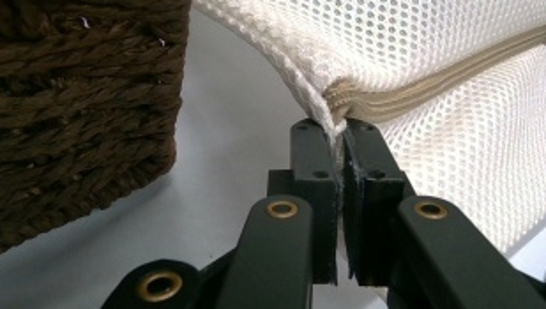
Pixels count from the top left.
- Roughly how far is the spot at (262, 6) from the spot at (250, 165) in the actual scene, in millimeters? Roughly is fine. Reply in plain English.
- They're about 56 millimetres apart.
- What's the depth to the spot at (96, 295), in millimeters? Roughly is fine. Reply in plain English.
- Roughly 105 millimetres from the viewpoint.
- Could you check if the spot at (375, 34) is closer to the camera than 61 millimetres? Answer yes or no.
- no
